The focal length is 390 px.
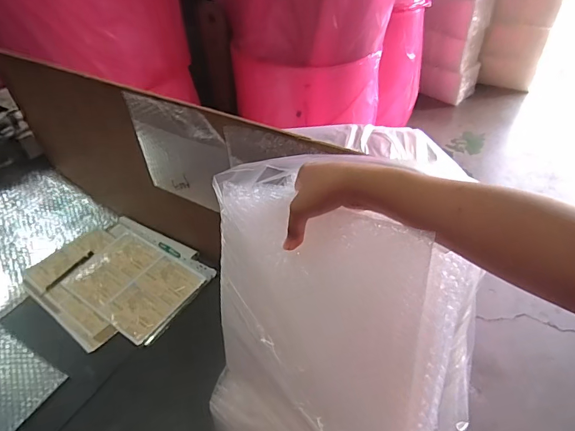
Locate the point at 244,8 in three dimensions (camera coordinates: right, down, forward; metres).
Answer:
(-0.160, -0.795, 1.513)

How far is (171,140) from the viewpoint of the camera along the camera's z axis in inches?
31.27

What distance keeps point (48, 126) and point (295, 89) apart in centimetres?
90.9

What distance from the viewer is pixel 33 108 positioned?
1.06 metres

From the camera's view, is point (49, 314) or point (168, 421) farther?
point (49, 314)

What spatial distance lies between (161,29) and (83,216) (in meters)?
0.73

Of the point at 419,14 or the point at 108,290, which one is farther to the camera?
the point at 419,14

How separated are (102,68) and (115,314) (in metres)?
0.83

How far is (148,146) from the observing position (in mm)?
864

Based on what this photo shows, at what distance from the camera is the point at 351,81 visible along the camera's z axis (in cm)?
163.1

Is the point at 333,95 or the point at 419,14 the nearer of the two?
the point at 333,95

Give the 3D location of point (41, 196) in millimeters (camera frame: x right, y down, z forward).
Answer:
(-693, -55, 1167)

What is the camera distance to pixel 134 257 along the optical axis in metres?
1.06

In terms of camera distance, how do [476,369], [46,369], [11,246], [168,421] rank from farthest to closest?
1. [476,369]
2. [11,246]
3. [46,369]
4. [168,421]

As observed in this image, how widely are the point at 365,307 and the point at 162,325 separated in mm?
693

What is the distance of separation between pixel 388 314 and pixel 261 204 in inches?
6.95

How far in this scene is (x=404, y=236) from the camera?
0.31 m

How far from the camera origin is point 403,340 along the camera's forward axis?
1.066 ft

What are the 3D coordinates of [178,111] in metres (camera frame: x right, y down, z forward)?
(-0.201, -0.195, 0.747)

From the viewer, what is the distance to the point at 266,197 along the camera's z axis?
424mm

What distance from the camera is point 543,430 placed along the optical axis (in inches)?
51.29

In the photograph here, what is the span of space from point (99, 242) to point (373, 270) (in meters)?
0.97

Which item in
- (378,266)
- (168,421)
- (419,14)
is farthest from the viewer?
(419,14)
